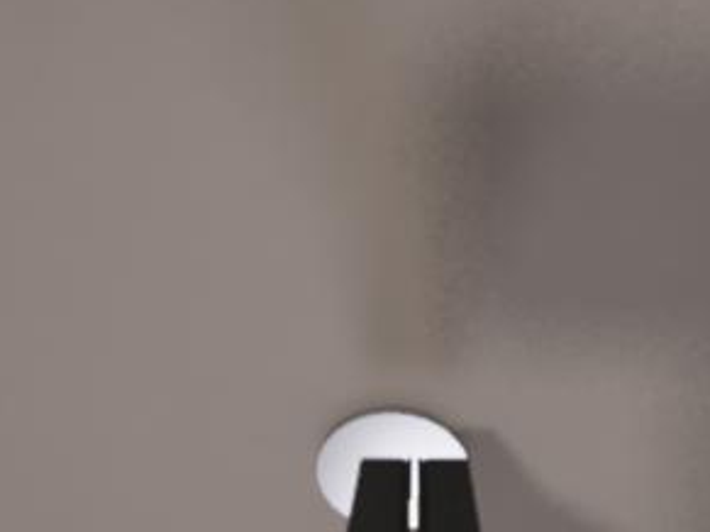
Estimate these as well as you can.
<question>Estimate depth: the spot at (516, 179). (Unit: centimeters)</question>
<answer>12.1 cm</answer>
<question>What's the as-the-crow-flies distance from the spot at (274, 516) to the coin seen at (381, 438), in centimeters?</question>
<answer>2.7 cm</answer>
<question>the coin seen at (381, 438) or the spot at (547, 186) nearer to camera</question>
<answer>the spot at (547, 186)</answer>
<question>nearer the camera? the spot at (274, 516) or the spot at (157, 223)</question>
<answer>the spot at (157, 223)</answer>
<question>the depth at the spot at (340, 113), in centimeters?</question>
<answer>11.9 cm</answer>
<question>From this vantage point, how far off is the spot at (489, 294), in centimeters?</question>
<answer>13.1 cm</answer>
